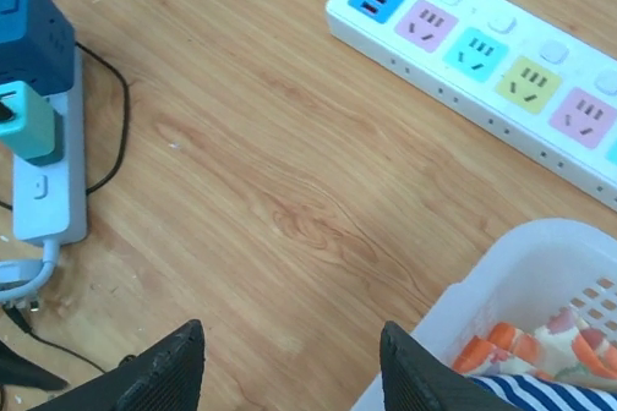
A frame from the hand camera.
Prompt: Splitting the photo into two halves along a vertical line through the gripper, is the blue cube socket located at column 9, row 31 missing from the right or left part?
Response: Right.

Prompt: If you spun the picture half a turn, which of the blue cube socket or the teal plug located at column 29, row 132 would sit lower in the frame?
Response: The blue cube socket.

